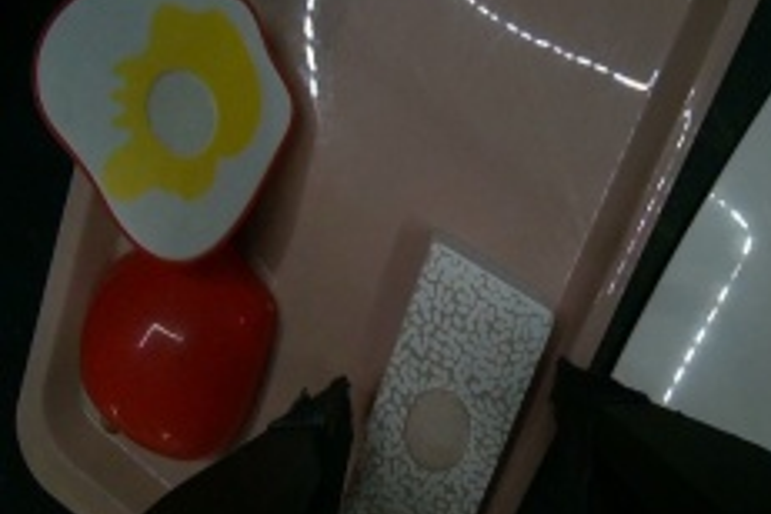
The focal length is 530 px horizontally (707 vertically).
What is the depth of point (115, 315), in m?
0.155
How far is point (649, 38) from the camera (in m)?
0.156
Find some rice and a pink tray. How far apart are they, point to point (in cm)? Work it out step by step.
Rice: pixel (455, 415), depth ≈ 15.7 cm
Pink tray: pixel (602, 141), depth ≈ 16.2 cm
Difference across the image ≈ 7.8 cm
Depth difference = 16.2 - 15.7 = 0.5 cm
Total distance = √(difference across the image² + depth difference²) = √(7.8² + 0.5²) = 7.8 cm
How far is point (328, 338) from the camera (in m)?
0.177
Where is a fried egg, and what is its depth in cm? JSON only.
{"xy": [181, 101], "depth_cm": 14.5}
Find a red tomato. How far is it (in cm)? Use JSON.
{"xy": [178, 352], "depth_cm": 15.5}
